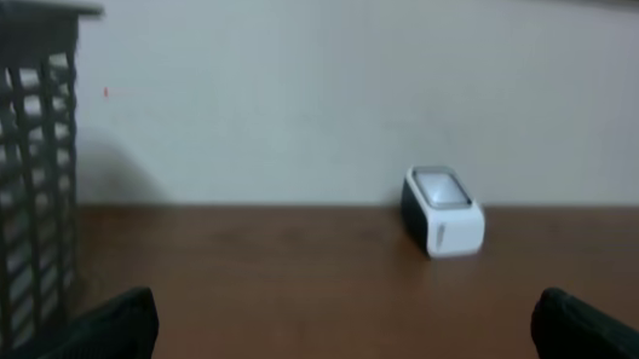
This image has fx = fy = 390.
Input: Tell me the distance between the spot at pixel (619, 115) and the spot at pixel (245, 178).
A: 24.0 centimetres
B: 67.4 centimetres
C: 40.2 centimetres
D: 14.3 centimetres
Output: B
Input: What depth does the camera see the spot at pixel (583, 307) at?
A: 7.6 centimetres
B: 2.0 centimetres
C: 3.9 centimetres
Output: A
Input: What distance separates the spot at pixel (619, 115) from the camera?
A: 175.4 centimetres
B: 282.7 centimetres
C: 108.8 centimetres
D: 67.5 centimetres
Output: D
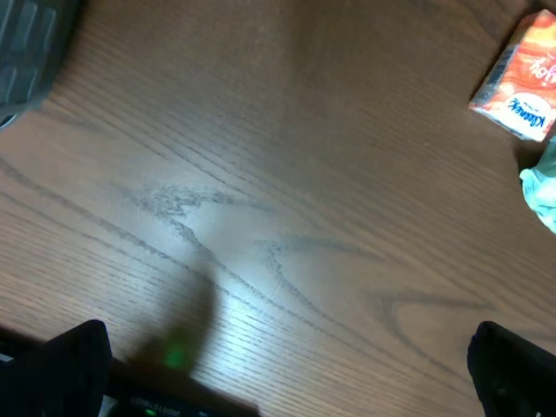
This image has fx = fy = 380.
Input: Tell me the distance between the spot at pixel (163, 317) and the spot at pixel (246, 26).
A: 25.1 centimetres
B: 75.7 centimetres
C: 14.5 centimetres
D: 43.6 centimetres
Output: A
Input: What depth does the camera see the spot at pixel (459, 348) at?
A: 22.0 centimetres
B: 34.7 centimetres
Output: B
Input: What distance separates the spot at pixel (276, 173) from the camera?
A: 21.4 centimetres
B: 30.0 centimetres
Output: B
